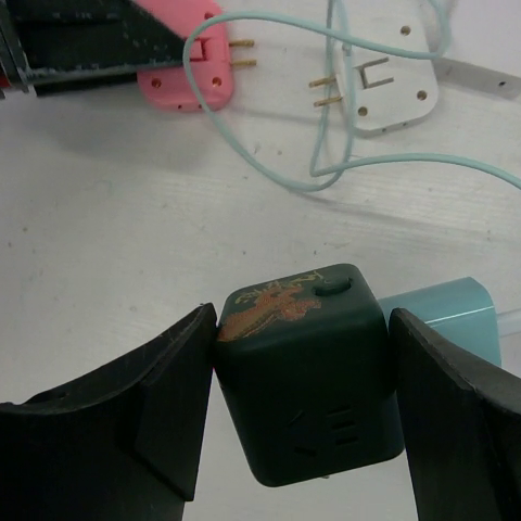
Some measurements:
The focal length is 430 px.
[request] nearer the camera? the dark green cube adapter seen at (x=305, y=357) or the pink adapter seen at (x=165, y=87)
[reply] dark green cube adapter
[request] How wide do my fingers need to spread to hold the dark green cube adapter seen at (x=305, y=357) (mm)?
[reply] 55
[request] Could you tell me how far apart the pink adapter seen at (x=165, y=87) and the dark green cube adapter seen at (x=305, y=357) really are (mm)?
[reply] 211
